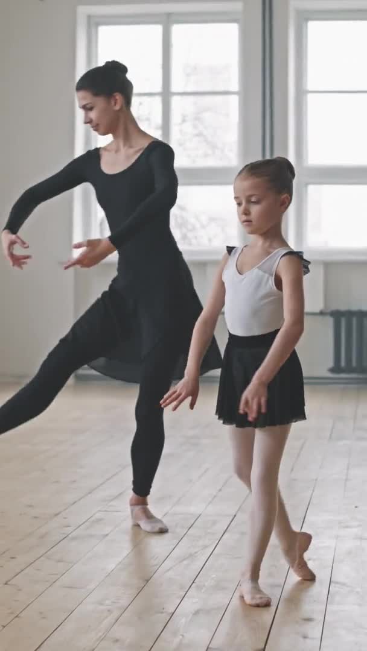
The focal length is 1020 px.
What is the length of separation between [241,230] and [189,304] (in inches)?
178

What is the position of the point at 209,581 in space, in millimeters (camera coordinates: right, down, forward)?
(59, 593, 2365)

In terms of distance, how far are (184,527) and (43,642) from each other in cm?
104

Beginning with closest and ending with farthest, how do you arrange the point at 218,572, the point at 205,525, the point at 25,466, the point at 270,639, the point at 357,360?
the point at 270,639, the point at 218,572, the point at 205,525, the point at 25,466, the point at 357,360

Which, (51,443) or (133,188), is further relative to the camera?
(51,443)

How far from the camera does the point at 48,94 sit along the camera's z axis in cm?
735

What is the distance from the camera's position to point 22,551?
2.65 m

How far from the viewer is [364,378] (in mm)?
7289

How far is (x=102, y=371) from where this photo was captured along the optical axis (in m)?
3.03

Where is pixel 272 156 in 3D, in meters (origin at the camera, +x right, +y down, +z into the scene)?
(0.62, -1.19, 7.17)

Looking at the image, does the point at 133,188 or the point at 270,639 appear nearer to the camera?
the point at 270,639

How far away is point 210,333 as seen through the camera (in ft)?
7.18

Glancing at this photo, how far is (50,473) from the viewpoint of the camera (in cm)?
381

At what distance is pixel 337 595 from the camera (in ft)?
7.40

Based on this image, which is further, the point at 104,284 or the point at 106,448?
the point at 104,284

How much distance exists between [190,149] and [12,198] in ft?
4.44

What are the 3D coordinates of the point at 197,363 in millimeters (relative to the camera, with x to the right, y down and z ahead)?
(28, 79, 2145)

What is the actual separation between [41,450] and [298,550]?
2.16 meters

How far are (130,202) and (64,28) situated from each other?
489 cm

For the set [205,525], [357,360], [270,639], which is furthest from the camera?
[357,360]

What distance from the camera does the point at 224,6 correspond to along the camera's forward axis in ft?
24.1

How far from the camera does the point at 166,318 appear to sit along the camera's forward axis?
2879 millimetres

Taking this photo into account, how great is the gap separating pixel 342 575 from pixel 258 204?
0.92 metres
